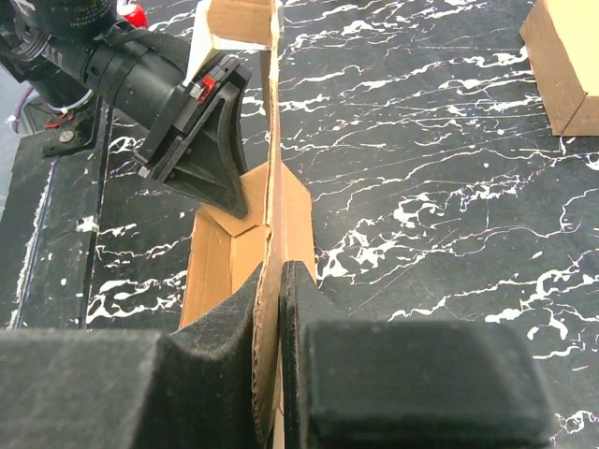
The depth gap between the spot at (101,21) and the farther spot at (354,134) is 19 centimeters.
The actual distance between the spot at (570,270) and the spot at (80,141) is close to 56 centimeters.
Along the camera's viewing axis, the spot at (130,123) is 48 centimeters out.
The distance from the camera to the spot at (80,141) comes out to 48 centimeters.
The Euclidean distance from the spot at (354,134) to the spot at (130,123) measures 30 centimeters.
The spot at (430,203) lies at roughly 35 centimeters from the camera.
